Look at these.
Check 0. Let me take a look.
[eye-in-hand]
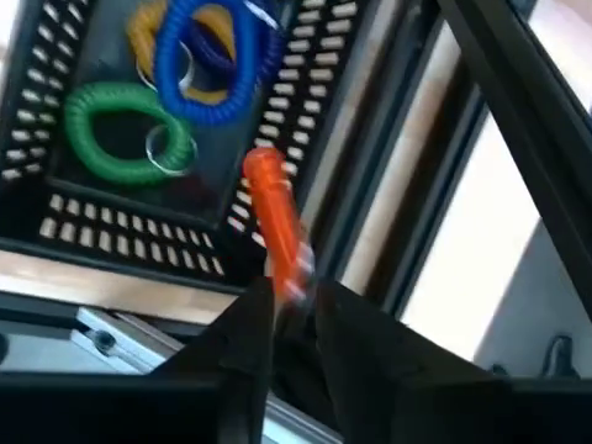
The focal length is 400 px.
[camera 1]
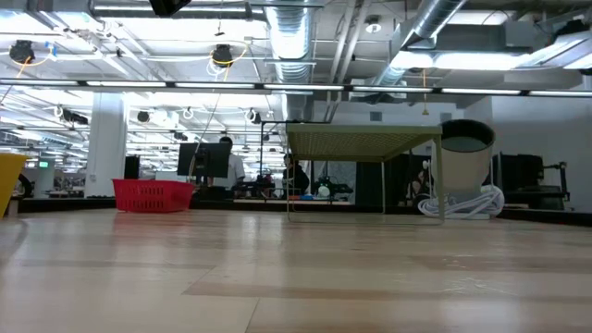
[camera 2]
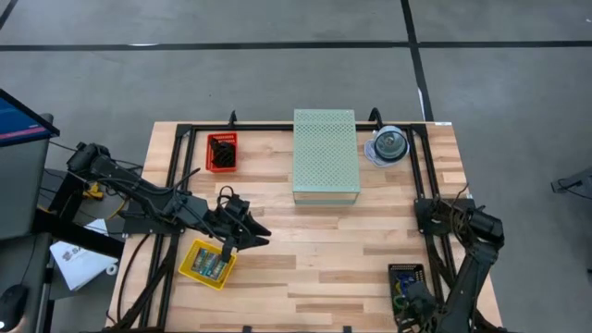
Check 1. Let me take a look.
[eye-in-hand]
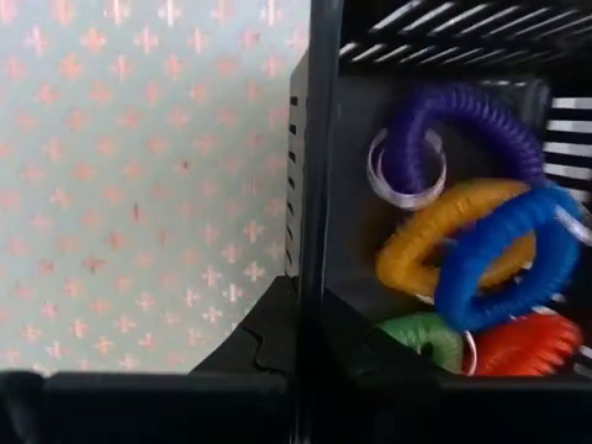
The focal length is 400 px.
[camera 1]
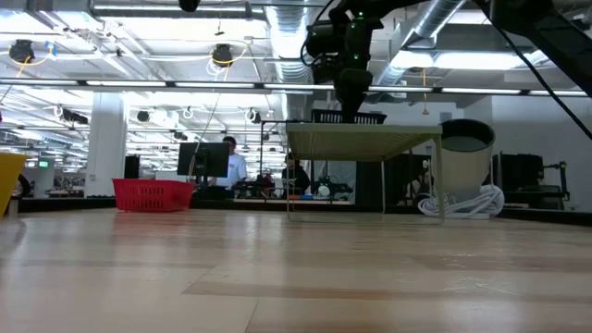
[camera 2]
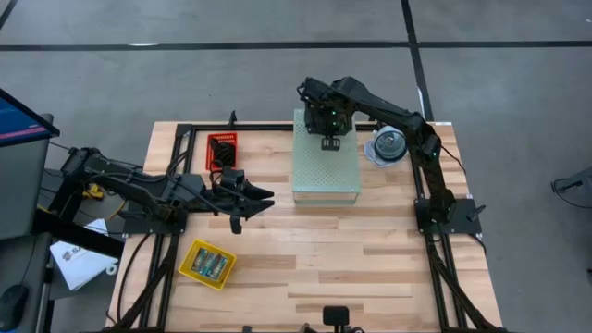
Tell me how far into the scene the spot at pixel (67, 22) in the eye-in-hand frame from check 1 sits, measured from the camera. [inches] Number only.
7.1
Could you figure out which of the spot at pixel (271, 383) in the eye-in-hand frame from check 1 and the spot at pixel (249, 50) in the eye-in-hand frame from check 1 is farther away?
spot at pixel (249, 50) in the eye-in-hand frame from check 1
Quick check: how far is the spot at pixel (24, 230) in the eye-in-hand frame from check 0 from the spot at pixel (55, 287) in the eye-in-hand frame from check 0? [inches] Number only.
2.6
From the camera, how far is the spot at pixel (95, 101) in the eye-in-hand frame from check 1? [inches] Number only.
7.4
